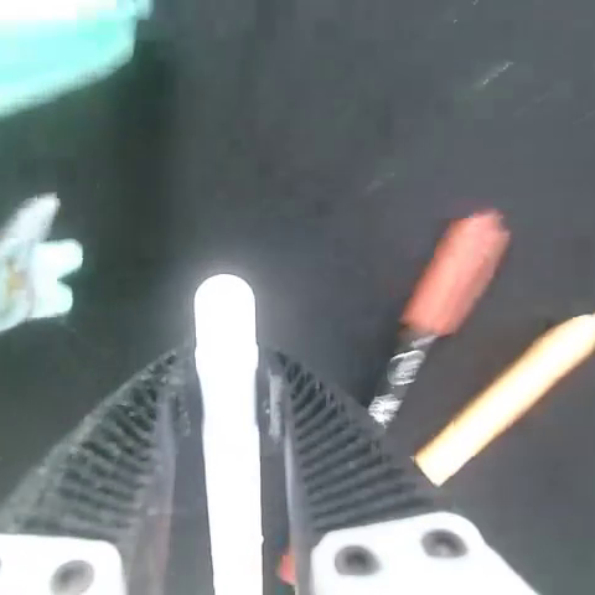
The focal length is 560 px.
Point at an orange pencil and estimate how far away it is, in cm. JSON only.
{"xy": [517, 394], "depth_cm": 20.5}
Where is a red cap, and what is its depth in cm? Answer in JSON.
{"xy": [443, 299], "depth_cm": 19.4}
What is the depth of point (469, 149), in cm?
19.9
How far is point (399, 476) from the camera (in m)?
0.09
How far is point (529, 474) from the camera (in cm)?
21.5
